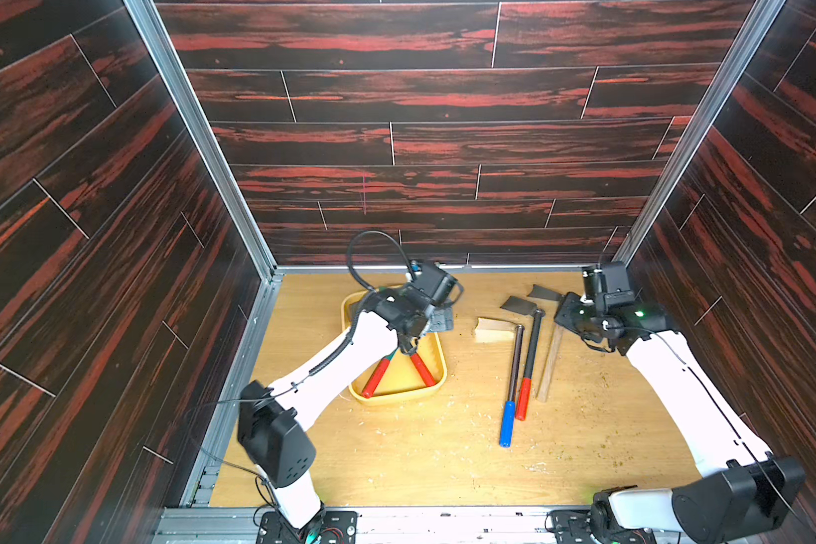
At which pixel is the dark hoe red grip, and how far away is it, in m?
(510, 303), 1.069 m
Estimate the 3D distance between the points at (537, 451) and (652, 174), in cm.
79.1
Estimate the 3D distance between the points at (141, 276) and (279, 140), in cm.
44.2
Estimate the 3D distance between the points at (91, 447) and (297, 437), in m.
0.451
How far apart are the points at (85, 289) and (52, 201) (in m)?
0.140
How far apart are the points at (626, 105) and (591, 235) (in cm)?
39.3
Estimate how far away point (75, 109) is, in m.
0.585
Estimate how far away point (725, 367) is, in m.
0.811
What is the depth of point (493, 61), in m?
0.770
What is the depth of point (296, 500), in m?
0.580
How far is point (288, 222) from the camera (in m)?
1.104
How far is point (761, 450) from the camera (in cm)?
41.0
